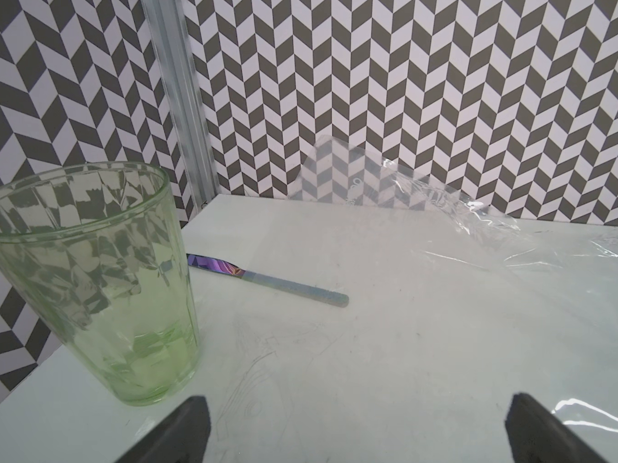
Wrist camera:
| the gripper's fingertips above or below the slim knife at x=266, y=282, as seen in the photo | below |
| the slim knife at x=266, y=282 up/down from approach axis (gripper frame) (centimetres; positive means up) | -10.5 |
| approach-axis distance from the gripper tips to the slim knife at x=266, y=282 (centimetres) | 18.5 |
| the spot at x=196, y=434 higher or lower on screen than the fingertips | lower |
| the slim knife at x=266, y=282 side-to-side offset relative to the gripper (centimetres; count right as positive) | -6.5 |
